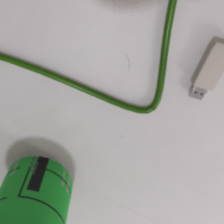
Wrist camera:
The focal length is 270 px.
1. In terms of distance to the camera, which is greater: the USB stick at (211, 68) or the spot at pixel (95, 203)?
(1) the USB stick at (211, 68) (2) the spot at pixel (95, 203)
2
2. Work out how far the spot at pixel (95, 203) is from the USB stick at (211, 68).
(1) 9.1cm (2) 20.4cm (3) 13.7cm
2
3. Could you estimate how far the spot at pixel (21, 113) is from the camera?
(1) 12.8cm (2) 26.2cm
2
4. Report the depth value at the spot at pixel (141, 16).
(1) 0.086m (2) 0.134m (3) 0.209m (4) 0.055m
3
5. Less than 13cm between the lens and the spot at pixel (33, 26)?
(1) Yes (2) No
2
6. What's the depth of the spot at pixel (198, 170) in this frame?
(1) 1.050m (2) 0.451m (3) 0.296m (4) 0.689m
3
